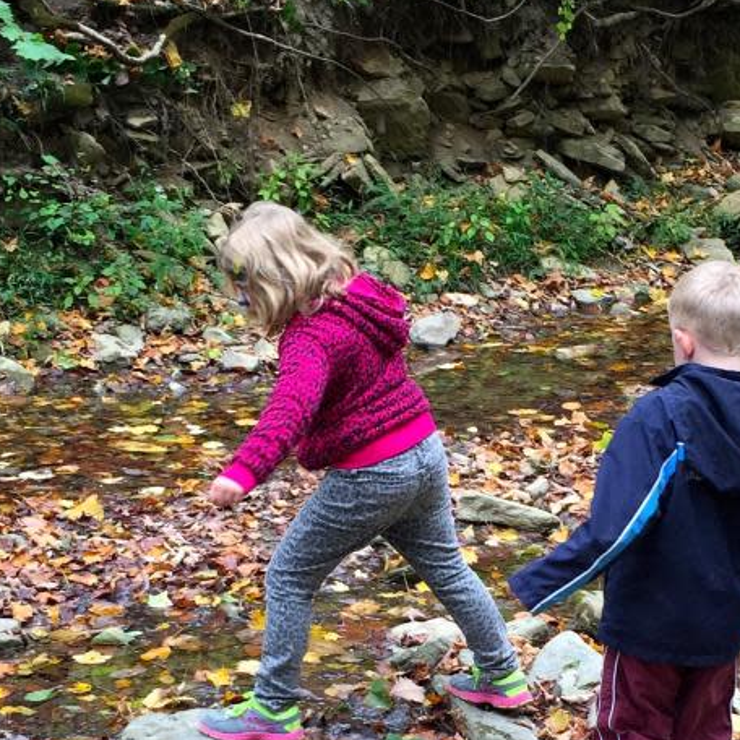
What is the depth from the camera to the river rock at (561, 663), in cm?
425.0
